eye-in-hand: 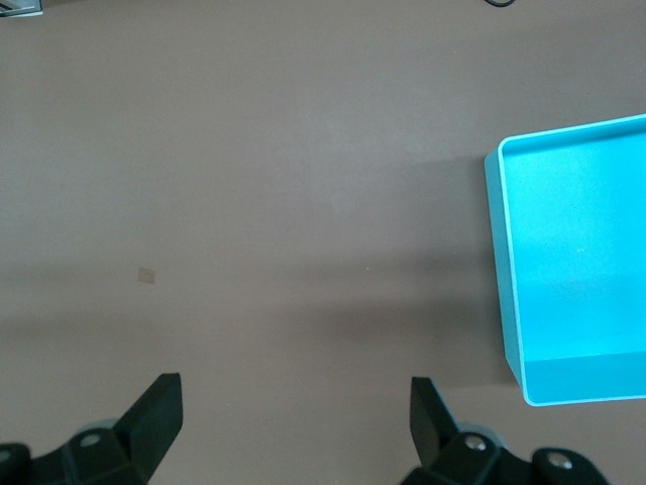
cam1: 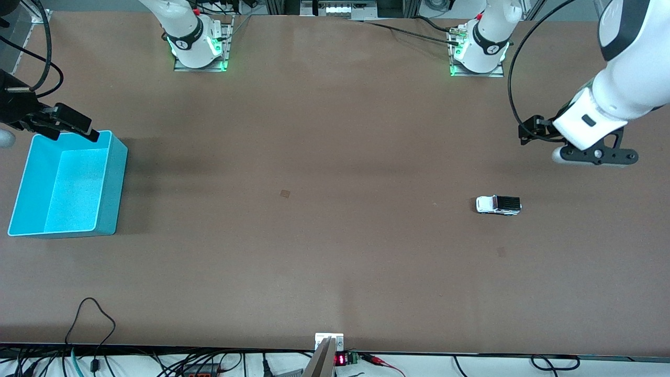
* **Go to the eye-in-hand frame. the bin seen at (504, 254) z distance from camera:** 47.3 cm
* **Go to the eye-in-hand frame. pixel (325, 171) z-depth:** 56.2 cm
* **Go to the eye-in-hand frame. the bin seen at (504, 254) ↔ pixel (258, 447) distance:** 48.5 cm
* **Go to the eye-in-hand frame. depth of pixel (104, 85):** 59.3 cm
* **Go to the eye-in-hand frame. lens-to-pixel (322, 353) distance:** 59.9 cm
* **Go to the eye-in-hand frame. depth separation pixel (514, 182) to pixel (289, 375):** 8.3 cm
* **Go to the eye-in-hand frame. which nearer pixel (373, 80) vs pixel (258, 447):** Pixel (373, 80)
